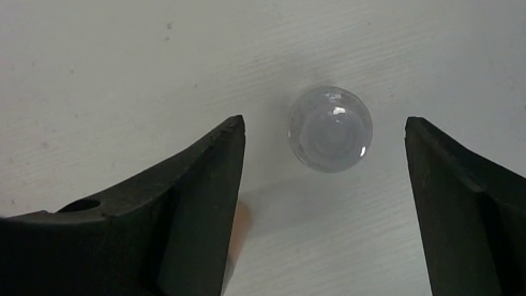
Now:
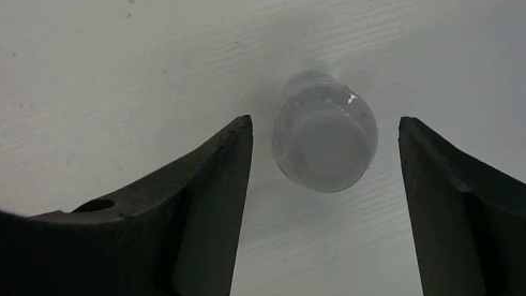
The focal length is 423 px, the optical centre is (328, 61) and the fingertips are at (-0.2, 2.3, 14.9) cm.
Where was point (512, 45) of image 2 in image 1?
[492, 61]
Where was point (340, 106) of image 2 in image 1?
[343, 105]
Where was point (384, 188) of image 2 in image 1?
[385, 186]
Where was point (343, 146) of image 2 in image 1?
[345, 133]
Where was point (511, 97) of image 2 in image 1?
[493, 106]
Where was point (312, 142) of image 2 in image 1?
[319, 131]
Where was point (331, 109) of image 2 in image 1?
[336, 105]
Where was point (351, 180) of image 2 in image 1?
[352, 161]
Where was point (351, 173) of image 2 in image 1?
[351, 155]
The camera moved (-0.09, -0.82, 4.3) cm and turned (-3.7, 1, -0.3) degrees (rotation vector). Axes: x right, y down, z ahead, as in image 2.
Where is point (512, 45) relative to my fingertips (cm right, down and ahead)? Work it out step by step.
Same point in image 1: (492, 61)
Lens distortion: small
With the camera's turn undone = (492, 61) rotated by (3.7, -1, 0.3) degrees = (484, 35)
Shift in x = 484 - 512 = -28 px
Pixels from centre = 484 - 328 = 156 px
Depth = (focal length * move right - pixels from centre * move ahead) / shift = (423 * (-0.09) - 156 * 4.3) / (-28) = (-38.07 - 670.8) / (-28) = -708.87 / (-28) = 25.3 cm
Right of the camera = (x - centre x) * depth / focal length = (512 - 328) * 25.3 / 423 = 11.0 cm
Down from the camera = (y - centre y) * depth / focal length = (45 - 61) * 25.3 / 423 = -1.0 cm
Offset = (right, down, depth) - fingertips = (11.0, -1.0, 25.3) - (-0.2, 2.3, 14.9) = (11.2, -3.3, 10.4) cm
Between the fingers? no
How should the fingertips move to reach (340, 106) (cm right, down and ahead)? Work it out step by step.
Same point in image 1: (343, 105)
Lens distortion: small
With the camera's turn undone = (343, 105) rotated by (3.7, -1, 0.3) degrees = (335, 78)
Shift in y = 78 - 106 = -28 px
Pixels from centre = 78 - 61 = 17 px
Depth = (focal length * move down - pixels from centre * move ahead) / shift = (423 * (-0.82) - 17 * 4.3) / (-28) = (-346.86 - 73.1) / (-28) = -419.96 / (-28) = 15.0 cm
Right of the camera = (x - centre x) * depth / focal length = (340 - 328) * 15.0 / 423 = 0.4 cm
Down from the camera = (y - centre y) * depth / focal length = (106 - 61) * 15.0 / 423 = 1.6 cm
Offset = (right, down, depth) - fingertips = (0.4, 1.6, 15.0) - (-0.2, 2.3, 14.9) = (0.6, -0.7, 0.1) cm
Between the fingers? maybe
